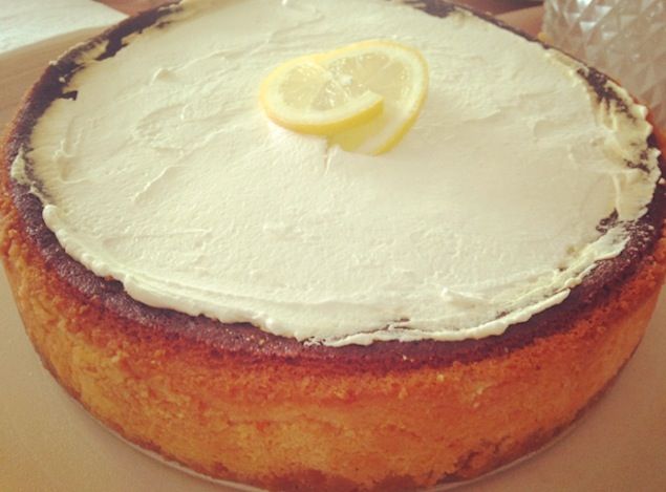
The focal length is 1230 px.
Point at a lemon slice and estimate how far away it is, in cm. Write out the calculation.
Position in the image: (350, 94)
Edges: (260, 99), (426, 88)
Apparent span = sqrt((426 - 260)**2 + (99 - 88)**2) = 166 px
Physical span ~ 6.0 cm
Distance = focal length * physical span / apparent span = 1230 * 6.0 / 166 = 44.5 cm
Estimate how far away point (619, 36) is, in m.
0.568
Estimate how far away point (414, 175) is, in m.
0.426
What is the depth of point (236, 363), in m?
0.364
